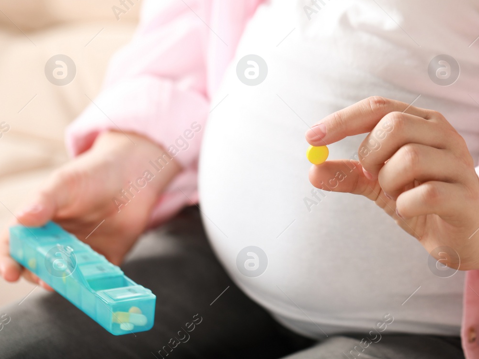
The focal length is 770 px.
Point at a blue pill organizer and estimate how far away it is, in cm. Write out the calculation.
Pixel: (84, 277)
Opposite edges: (10, 228), (153, 324)
Apparent span = √((153 − 10)² + (324 − 228)²) = 172 px
Real span ≈ 12.5 cm
Distance = focal length × real span ÷ apparent span = 770 × 12.5 ÷ 172 = 56.0 cm
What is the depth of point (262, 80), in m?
0.63
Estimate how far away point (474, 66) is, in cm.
57.6
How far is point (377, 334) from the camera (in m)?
0.61
